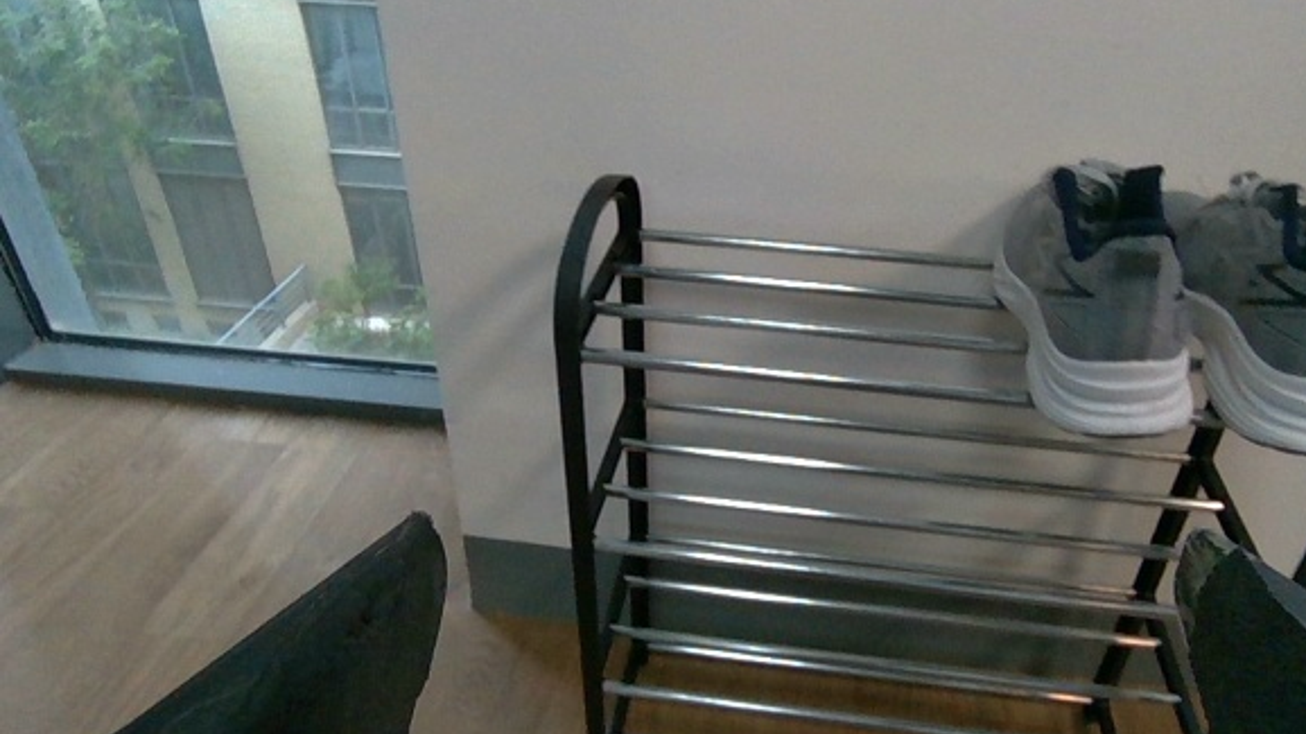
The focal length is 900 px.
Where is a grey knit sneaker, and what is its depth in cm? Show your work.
Position in the image: (1087, 267)
Opposite edges: (1011, 309), (1180, 290)
Span in the image = √((1180 − 1011)² + (309 − 290)²) = 170 px
Actual span ≈ 9.4 cm
Depth = focal length × actual span ÷ span in the image = 900 × 9.4 ÷ 170 = 49.8 cm
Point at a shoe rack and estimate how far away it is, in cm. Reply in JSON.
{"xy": [726, 423], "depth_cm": 72.6}
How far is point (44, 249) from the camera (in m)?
1.36
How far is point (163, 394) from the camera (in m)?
1.36
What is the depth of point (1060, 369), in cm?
47.9
